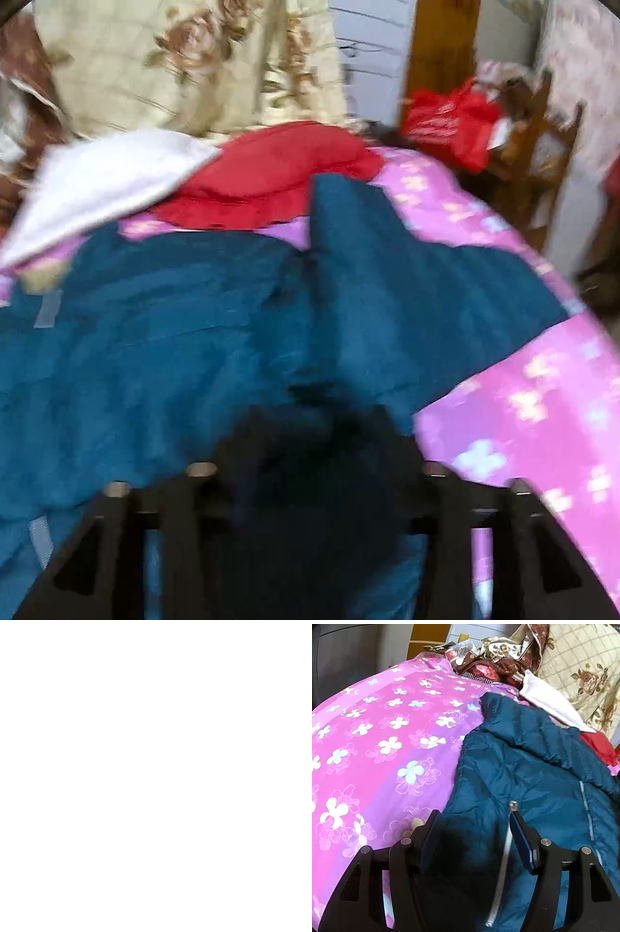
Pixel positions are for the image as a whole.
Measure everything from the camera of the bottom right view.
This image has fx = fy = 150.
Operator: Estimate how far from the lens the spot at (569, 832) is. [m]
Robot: Roughly 0.153m
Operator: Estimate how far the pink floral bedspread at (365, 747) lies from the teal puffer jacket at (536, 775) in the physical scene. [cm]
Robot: Roughly 27.5cm
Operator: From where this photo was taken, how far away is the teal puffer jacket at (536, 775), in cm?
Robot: Roughly 20.5cm
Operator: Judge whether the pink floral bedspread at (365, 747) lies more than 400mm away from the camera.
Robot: No
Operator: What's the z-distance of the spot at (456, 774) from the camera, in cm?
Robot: Roughly 16.9cm
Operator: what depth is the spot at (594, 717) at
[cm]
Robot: Roughly 65.9cm
